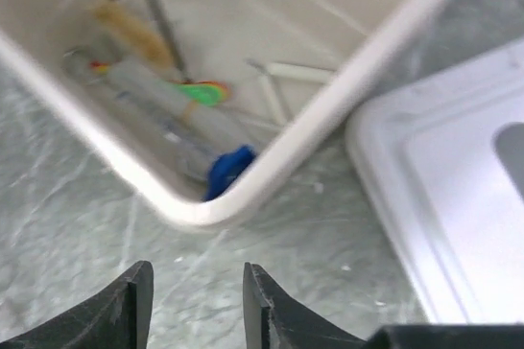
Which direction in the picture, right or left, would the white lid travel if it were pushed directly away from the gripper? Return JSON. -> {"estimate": "right"}
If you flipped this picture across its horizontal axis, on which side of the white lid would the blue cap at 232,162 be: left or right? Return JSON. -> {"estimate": "left"}
